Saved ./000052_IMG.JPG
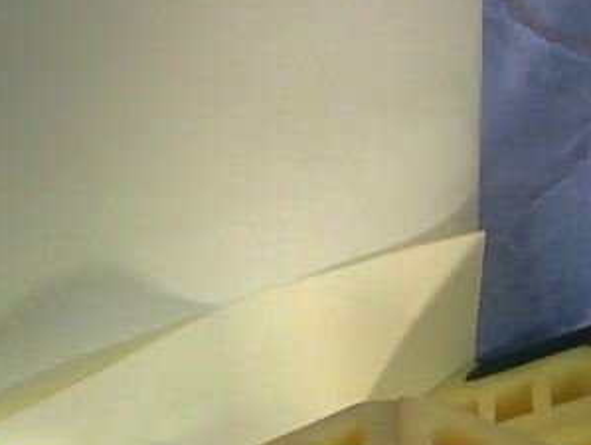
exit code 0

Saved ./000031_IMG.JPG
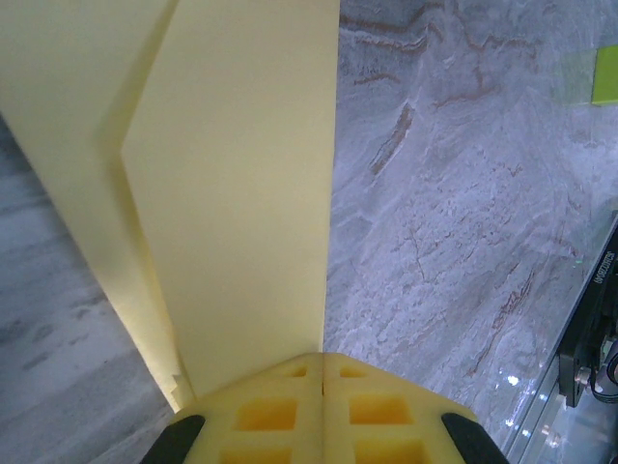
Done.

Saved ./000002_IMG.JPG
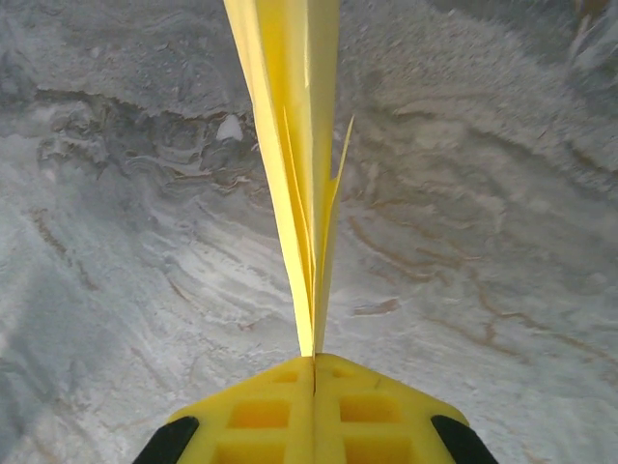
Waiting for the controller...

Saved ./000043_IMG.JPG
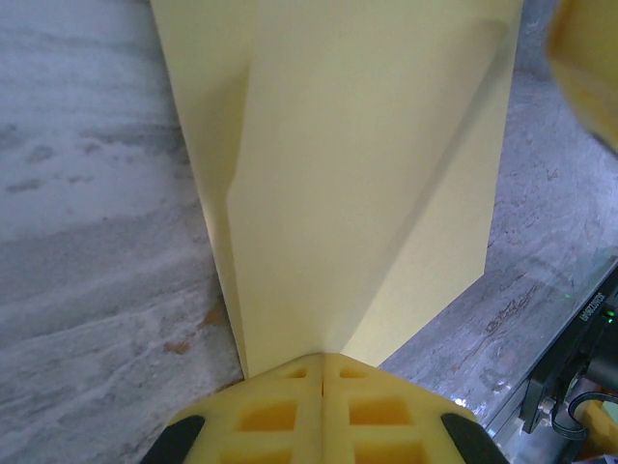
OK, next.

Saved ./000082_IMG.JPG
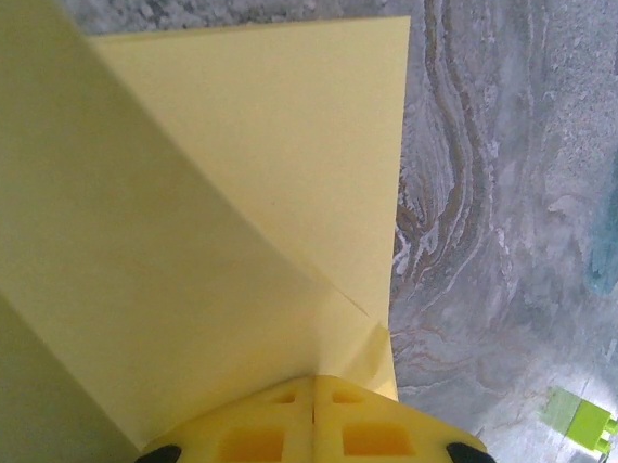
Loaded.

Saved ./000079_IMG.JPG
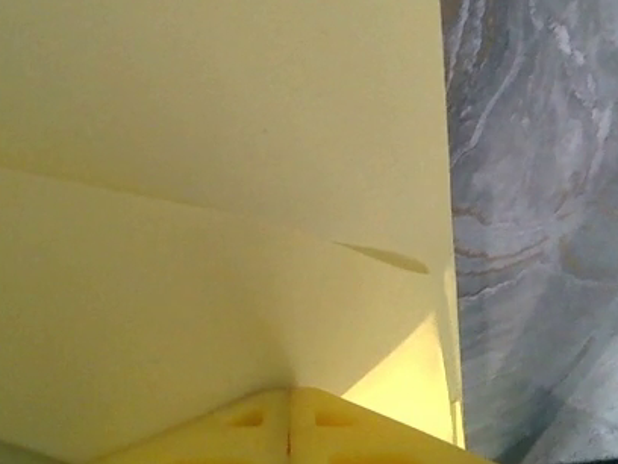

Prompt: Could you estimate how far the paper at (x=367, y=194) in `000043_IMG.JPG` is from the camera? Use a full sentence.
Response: The photo places the paper at (x=367, y=194) in `000043_IMG.JPG` at a depth of 8.3 centimetres.

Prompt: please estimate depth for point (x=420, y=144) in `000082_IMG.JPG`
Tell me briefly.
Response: From the lens, point (x=420, y=144) in `000082_IMG.JPG` is about 9.3 centimetres away.

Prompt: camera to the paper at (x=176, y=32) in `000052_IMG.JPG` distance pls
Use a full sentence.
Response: The paper at (x=176, y=32) in `000052_IMG.JPG` has a depth from the camera of 11.3 centimetres.

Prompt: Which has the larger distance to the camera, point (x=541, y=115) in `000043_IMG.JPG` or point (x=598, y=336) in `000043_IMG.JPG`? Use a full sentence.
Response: Depth comparison of point (x=541, y=115) in `000043_IMG.JPG` and point (x=598, y=336) in `000043_IMG.JPG`: the farther is point (x=598, y=336) in `000043_IMG.JPG`.

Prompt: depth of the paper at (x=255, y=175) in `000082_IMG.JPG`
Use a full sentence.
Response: The photo places the paper at (x=255, y=175) in `000082_IMG.JPG` at a depth of 6.7 centimetres.

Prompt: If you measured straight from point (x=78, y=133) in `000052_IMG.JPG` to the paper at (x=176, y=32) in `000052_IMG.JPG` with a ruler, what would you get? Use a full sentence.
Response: The distance of point (x=78, y=133) in `000052_IMG.JPG` from the paper at (x=176, y=32) in `000052_IMG.JPG` is about 2.0 centimetres.

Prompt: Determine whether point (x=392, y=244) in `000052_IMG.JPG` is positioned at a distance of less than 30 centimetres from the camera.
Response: yes

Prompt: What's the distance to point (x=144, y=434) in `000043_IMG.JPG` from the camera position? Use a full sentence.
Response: From where the picture was taken, point (x=144, y=434) in `000043_IMG.JPG` is about 6.6 centimetres away.

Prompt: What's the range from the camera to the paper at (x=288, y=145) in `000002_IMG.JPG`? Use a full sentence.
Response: From where the picture was taken, the paper at (x=288, y=145) in `000002_IMG.JPG` is about 9.9 centimetres away.

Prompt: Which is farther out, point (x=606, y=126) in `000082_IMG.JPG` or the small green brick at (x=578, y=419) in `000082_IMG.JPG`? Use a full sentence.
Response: Comparing the small green brick at (x=578, y=419) in `000082_IMG.JPG` and point (x=606, y=126) in `000082_IMG.JPG`, the more distant object is the small green brick at (x=578, y=419) in `000082_IMG.JPG`.

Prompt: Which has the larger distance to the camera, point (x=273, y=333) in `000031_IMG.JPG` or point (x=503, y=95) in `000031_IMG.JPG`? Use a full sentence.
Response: Between point (x=273, y=333) in `000031_IMG.JPG` and point (x=503, y=95) in `000031_IMG.JPG`, the object deeper in the scene is point (x=503, y=95) in `000031_IMG.JPG`.

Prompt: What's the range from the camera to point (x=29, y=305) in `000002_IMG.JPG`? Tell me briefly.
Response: Measured from the camera, point (x=29, y=305) in `000002_IMG.JPG` is 32.7 centimetres away.

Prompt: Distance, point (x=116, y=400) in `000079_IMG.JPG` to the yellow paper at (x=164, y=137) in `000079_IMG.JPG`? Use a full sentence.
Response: The distance separating point (x=116, y=400) in `000079_IMG.JPG` and the yellow paper at (x=164, y=137) in `000079_IMG.JPG` is roughly 3.2 centimetres.

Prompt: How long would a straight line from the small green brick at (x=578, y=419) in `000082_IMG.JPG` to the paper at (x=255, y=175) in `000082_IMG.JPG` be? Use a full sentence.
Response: A string stretched from the small green brick at (x=578, y=419) in `000082_IMG.JPG` to the paper at (x=255, y=175) in `000082_IMG.JPG` would measure 36.4 centimetres.

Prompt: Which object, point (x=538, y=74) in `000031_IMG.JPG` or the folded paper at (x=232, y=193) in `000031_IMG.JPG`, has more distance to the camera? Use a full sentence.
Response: Comparing point (x=538, y=74) in `000031_IMG.JPG` with the folded paper at (x=232, y=193) in `000031_IMG.JPG`, the object at greater depth is point (x=538, y=74) in `000031_IMG.JPG`.

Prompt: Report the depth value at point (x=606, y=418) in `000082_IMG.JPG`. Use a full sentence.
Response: The estimated depth of point (x=606, y=418) in `000082_IMG.JPG` from the camera is 31.0 centimetres.

